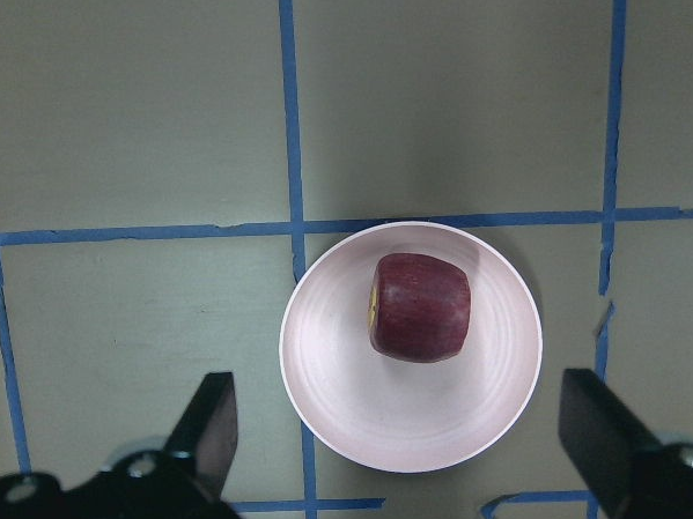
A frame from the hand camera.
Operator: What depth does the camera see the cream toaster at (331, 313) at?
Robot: no cream toaster in this image
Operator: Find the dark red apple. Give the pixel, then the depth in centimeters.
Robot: (421, 306), 34.7 cm
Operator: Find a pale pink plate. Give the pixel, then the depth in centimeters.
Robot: (406, 424), 43.8 cm
